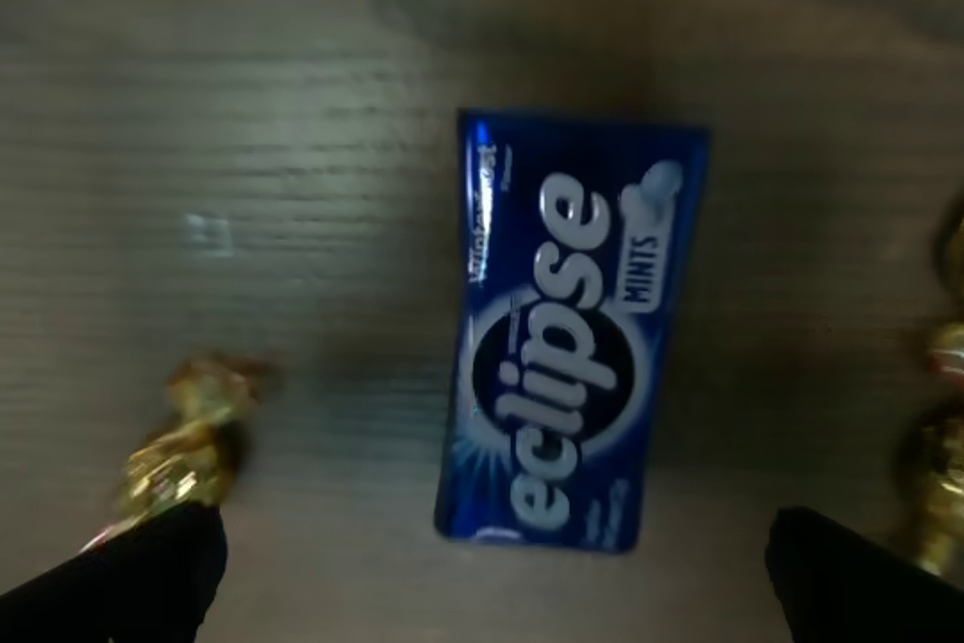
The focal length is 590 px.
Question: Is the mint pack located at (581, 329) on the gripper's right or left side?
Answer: right

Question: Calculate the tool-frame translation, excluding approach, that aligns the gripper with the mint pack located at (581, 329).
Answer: 0.012 meters right, 0.031 meters up

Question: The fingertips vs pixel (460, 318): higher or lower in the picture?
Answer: lower

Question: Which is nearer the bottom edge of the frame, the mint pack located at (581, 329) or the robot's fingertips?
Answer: the robot's fingertips

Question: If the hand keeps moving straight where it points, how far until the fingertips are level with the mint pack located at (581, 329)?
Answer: 0.007 meters

